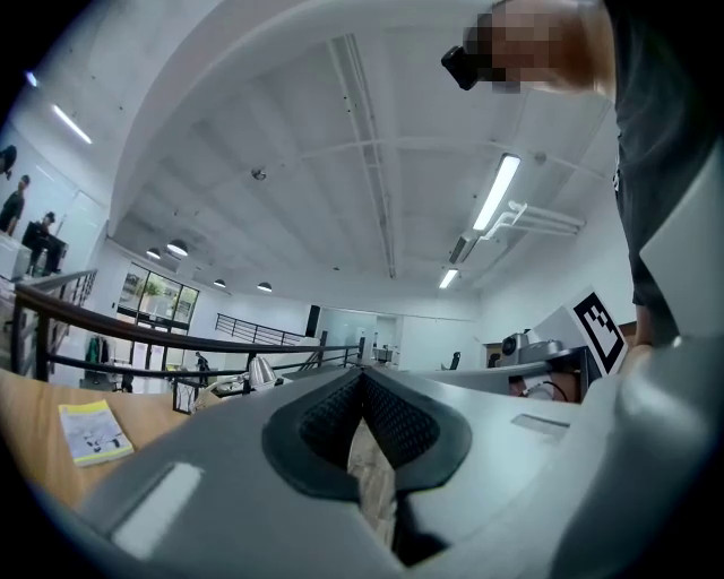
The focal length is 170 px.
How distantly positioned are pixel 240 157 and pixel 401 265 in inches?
186.16

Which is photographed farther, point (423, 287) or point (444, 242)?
point (423, 287)

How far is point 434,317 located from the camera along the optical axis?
17.565 feet

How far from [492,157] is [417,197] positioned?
130.6cm

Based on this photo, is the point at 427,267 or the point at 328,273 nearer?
the point at 427,267

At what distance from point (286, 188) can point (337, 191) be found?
102.2 centimetres

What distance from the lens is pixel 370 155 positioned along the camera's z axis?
200.6 centimetres

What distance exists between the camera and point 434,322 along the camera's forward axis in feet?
17.47

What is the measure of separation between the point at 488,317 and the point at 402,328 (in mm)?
2758

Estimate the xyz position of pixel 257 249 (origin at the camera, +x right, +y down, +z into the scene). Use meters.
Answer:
(-3.696, -1.320, 5.422)

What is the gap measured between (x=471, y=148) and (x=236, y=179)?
404.3 cm

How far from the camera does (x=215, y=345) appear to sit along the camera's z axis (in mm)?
959

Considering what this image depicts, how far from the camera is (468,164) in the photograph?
5.965ft

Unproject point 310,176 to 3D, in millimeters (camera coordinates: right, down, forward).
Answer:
(-890, -1904, 2597)

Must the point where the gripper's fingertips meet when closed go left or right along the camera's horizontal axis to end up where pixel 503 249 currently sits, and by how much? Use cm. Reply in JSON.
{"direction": "right", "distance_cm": 238.1}

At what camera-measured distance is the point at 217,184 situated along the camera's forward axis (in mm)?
2720

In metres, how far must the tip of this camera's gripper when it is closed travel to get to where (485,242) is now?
3.10

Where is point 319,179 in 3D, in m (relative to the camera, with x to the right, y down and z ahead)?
(-0.735, -1.868, 2.636)

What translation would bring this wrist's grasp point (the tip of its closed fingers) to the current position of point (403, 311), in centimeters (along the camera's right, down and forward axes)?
(138.5, 79.1, 551.7)

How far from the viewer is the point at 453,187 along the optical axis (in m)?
2.26

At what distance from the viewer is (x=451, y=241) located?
355.6 cm

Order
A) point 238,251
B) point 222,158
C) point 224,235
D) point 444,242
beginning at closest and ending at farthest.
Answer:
point 222,158 → point 444,242 → point 224,235 → point 238,251

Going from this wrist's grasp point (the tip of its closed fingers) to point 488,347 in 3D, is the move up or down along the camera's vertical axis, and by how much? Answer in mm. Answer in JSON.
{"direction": "down", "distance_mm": 1851}

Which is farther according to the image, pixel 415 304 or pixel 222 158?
pixel 415 304

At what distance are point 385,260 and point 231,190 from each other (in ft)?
14.13

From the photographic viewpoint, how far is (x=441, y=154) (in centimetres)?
180.8

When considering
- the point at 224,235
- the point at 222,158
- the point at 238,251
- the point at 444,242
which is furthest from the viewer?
the point at 238,251
